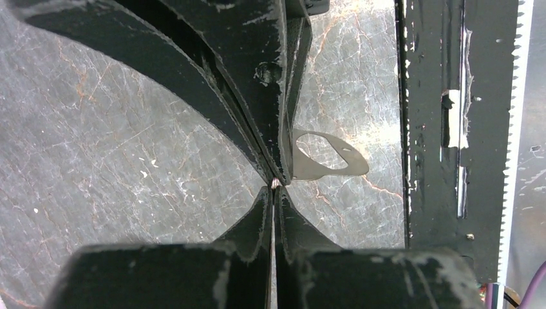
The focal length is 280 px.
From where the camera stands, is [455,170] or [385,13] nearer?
[385,13]

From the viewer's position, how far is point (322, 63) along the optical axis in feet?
1.069

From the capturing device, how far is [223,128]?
0.106 m

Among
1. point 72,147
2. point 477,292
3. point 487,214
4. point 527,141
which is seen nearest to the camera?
point 477,292

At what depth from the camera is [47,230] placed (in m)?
0.444

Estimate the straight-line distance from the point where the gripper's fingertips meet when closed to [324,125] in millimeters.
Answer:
215

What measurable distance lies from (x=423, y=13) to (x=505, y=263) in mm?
349

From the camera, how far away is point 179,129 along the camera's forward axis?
0.369 metres

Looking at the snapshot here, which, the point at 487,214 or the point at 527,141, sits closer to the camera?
the point at 527,141

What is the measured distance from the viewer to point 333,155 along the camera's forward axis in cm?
35.9

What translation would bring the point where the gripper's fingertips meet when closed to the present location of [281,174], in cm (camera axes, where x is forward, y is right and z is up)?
(-1.7, 0.4, 1.0)

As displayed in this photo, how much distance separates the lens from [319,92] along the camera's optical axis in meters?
0.337

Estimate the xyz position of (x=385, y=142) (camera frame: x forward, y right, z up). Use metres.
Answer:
(0.347, 0.135, 0.016)

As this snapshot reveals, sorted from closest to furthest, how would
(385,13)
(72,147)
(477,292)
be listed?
(477,292)
(385,13)
(72,147)

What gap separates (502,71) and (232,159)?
1.090 feet

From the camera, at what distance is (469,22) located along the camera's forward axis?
296 millimetres

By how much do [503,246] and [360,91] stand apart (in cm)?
28.8

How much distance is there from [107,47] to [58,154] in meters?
0.434

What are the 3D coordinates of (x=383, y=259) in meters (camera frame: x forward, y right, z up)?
(0.032, 0.012, -0.012)

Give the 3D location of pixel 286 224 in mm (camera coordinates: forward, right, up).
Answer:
(92, 3, -23)

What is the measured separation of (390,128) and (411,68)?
72 millimetres

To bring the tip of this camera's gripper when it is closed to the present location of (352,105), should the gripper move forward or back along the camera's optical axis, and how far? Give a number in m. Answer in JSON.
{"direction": "forward", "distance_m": 0.188}

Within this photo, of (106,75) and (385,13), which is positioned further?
(106,75)

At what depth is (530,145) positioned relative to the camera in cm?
32.8

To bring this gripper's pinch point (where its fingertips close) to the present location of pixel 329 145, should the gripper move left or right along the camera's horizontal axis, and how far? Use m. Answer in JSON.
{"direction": "right", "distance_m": 0.068}

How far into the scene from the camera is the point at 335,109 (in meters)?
0.340

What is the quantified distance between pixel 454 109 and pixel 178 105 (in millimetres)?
338
